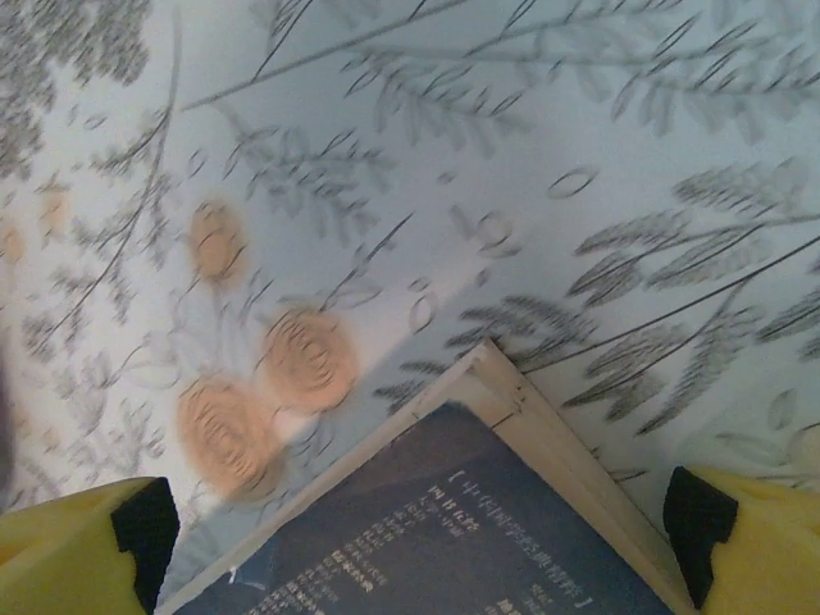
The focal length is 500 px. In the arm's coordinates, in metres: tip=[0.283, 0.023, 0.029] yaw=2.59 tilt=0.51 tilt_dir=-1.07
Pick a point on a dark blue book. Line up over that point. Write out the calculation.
Dark blue book: pixel (474, 540)
Going straight down, the gripper lands at: (422, 495)
Error right in the picture: about 0.011 m
Error up in the picture: about -0.008 m
Picture right, in the arm's axes = (cos(yaw), sin(yaw)) = (cos(2.59), sin(2.59)) = (-0.852, 0.524)
Picture up, in the arm's axes = (-sin(yaw), cos(yaw)) = (-0.524, -0.852)
Move = error right * picture right + error up * picture up = 0.011 * (-0.852, 0.524) + (-0.008) * (-0.524, -0.852) = (-0.005, 0.013) m
Goal = tip + move = (0.283, 0.023) + (-0.005, 0.013) = (0.278, 0.036) m
Length of the move = sqrt((-0.005)^2 + 0.013^2) = 0.014 m
Lined up already (within 0.02 m)? 0.014 < 0.02, so yes
